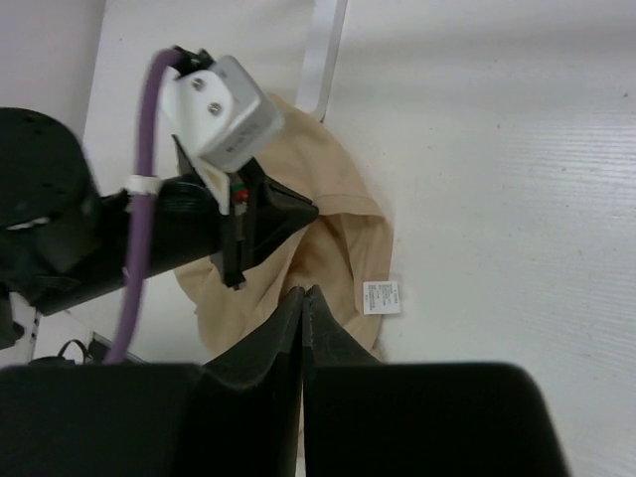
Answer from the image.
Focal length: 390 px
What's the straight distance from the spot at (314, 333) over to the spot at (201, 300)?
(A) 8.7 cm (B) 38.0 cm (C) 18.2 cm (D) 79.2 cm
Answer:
B
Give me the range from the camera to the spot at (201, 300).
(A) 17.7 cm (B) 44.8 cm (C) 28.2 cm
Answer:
B
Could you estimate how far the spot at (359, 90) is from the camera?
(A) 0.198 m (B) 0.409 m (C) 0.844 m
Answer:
B
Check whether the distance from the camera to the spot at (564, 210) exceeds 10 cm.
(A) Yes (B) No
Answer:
A
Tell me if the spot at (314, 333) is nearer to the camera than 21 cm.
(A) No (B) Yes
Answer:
B
